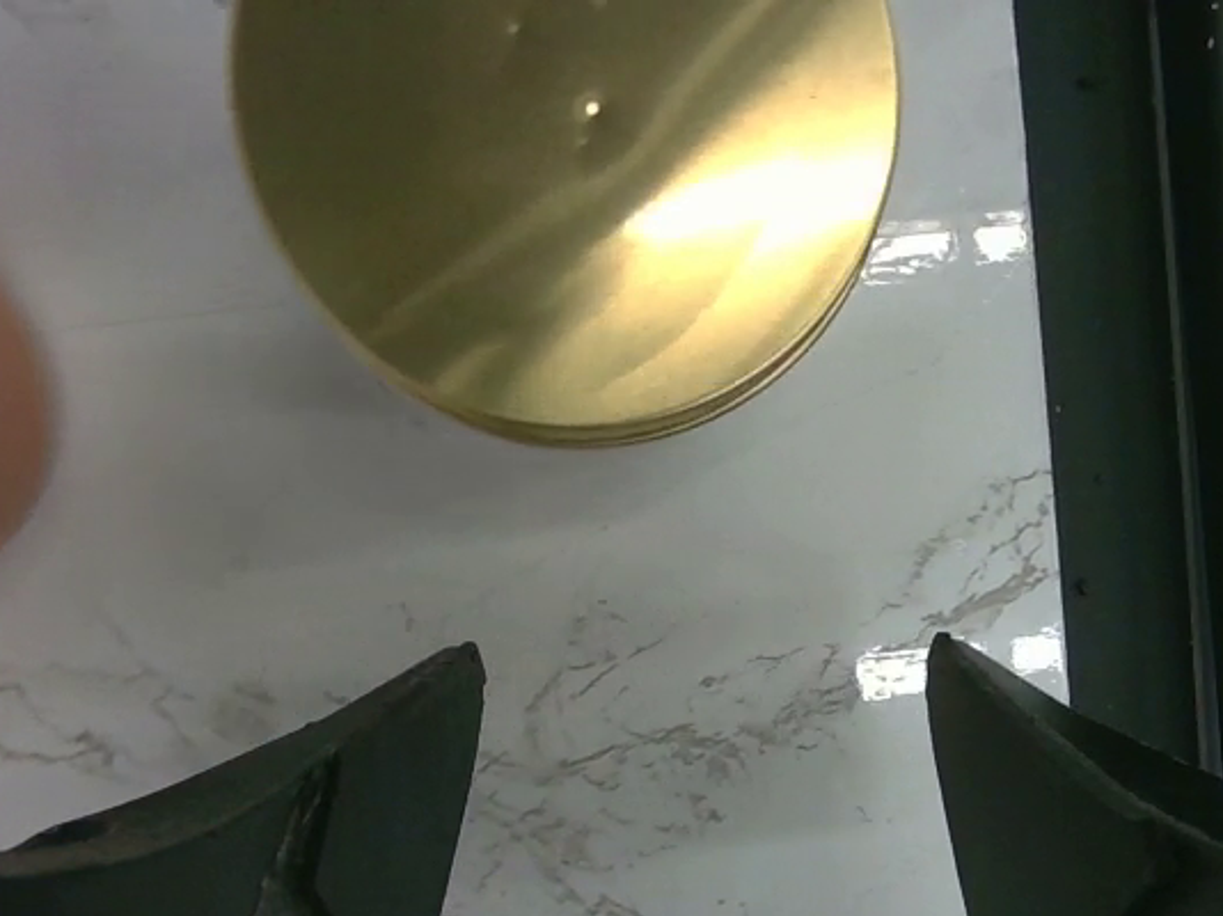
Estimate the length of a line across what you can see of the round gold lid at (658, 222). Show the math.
Actual span ≈ 7.5 cm
Opposite edges: (269, 222), (876, 222)
Apparent span = 876 - 269 = 607 px
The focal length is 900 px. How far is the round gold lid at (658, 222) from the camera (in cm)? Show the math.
Depth = focal length · actual span / apparent span = 900 · 7.5 / 607 = 11.1 cm
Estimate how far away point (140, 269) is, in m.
0.170
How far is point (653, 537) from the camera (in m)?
0.181
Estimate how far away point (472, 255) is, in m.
0.111
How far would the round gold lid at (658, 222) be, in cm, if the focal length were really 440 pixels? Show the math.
Depth = focal length · actual span / apparent span = 440 · 7.5 / 607 = 5.4 cm
